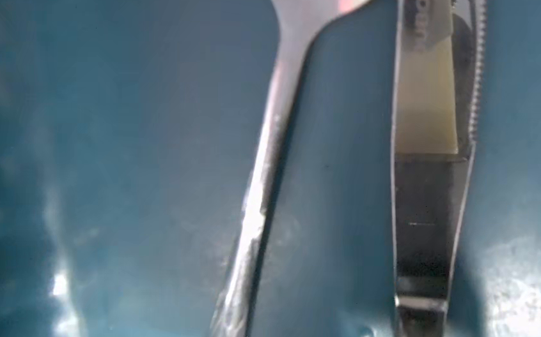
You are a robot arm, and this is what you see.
Q1. From the camera, how far is the spot at <130, 29>?
A1. Approximately 9.2 cm

Q2. How far from the camera would you say the spot at <117, 41> is?
A2. Approximately 9.4 cm

Q3. Camera-to-spot at <139, 127> range?
A3. Approximately 9.9 cm

Q4. Depth-wise, which is further back, the spot at <146, 306> or the spot at <276, 144>?
A4. The spot at <146, 306>

Q5. Please give distance of the spot at <146, 306> from the spot at <93, 23>.
A5. Approximately 5.8 cm

Q6. Guess how far the spot at <480, 317> is from the lens.
A6. Approximately 9.2 cm

